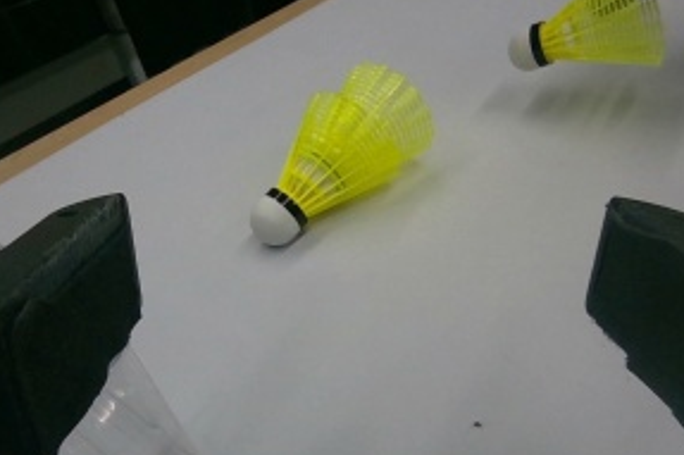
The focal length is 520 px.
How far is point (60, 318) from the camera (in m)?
0.072
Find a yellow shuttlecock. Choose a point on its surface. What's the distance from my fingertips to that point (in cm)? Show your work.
Where the fingertips would meet: pixel (373, 270), depth: about 11.2 cm
Yellow shuttlecock: pixel (365, 129), depth: about 26.7 cm
Ahead = object depth - fingertip depth = 26.7 - 11.2 = 15.5 cm
Right of the fingertips: about 1.1 cm
Down from the fingertips: about -6.3 cm
Total distance = sqrt(ahead^2 + right^2 + down^2) = sqrt(15.5^2 + 1.1^2 + (-6.3)^2) = 16.8 cm
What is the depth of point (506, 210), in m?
0.267
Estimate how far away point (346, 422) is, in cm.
18.9
